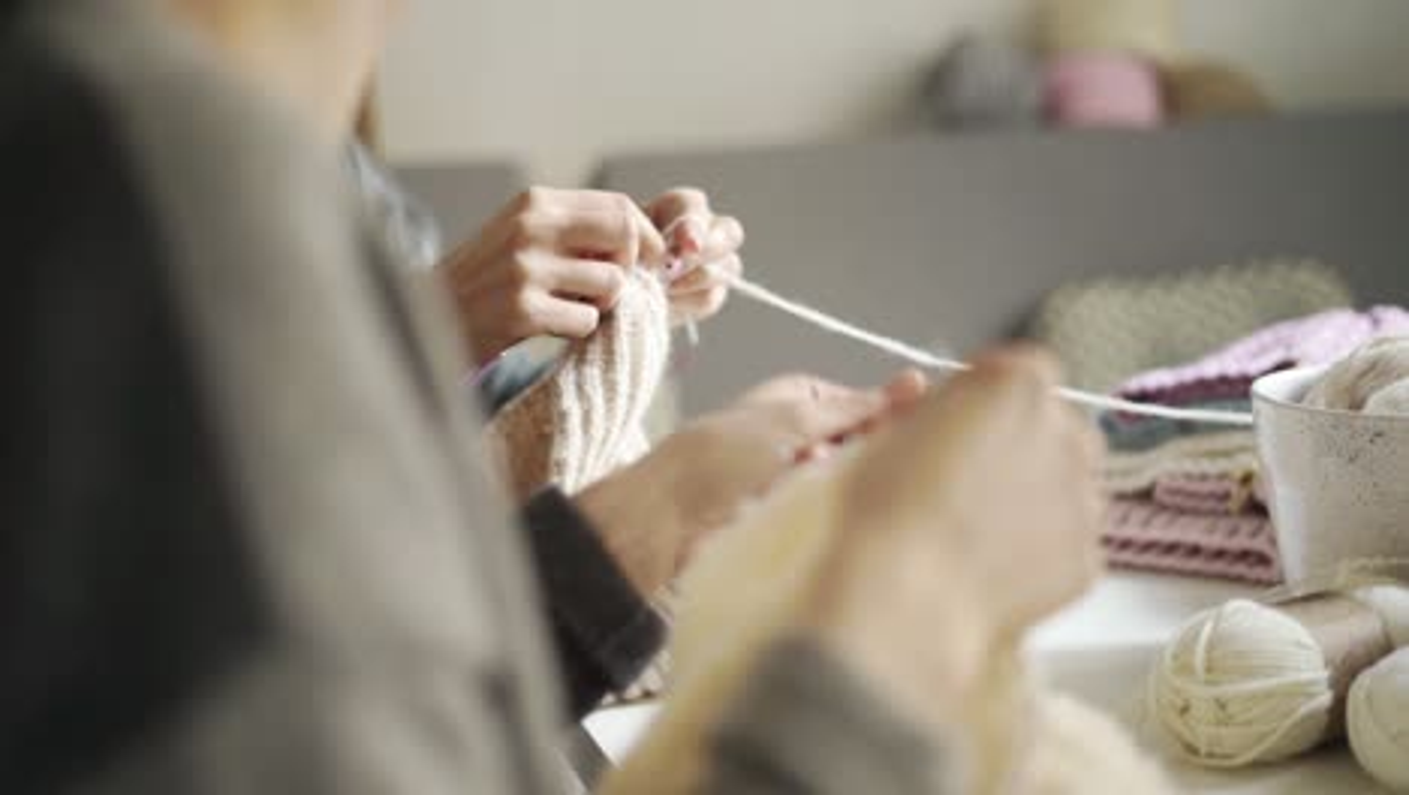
The ball of white yarn @ (1241, 688) has a width of 0.08 m.
As the crow flies, the pink ball of yarn @ (1103, 91) to the ball of white yarn @ (1241, 688) is 1.66 m.
Along its longest axis, the pink ball of yarn @ (1103, 91) measures 0.12 m.
